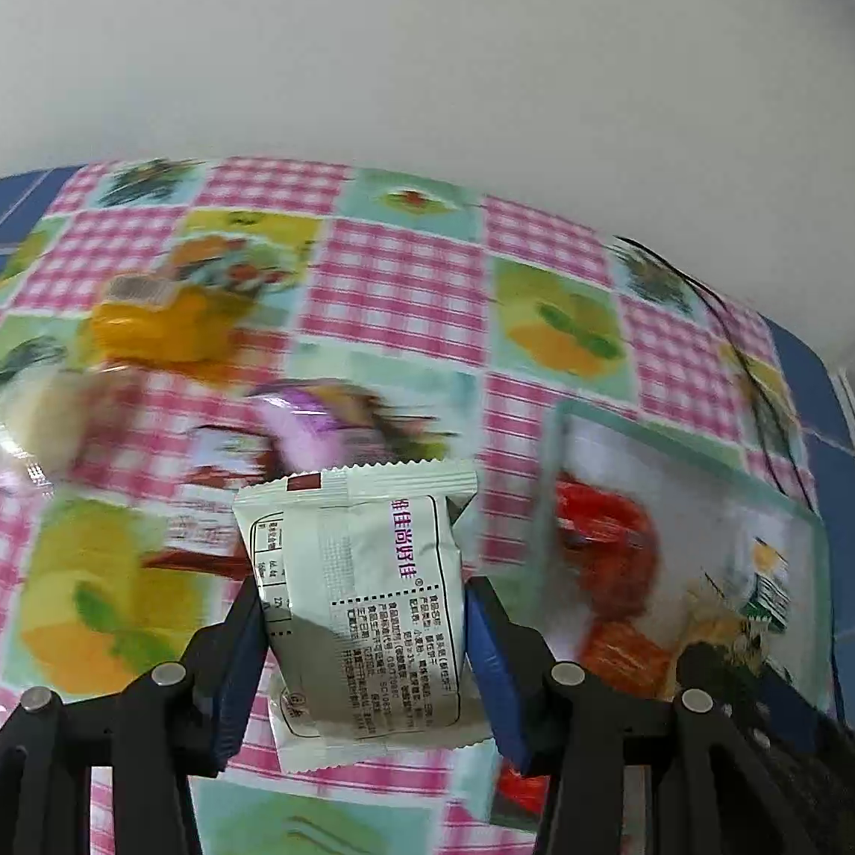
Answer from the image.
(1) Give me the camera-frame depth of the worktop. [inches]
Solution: 11.8
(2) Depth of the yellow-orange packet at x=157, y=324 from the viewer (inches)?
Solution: 8.9
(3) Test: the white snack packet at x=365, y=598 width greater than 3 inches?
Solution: No
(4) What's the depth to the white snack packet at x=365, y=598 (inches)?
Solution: 4.2
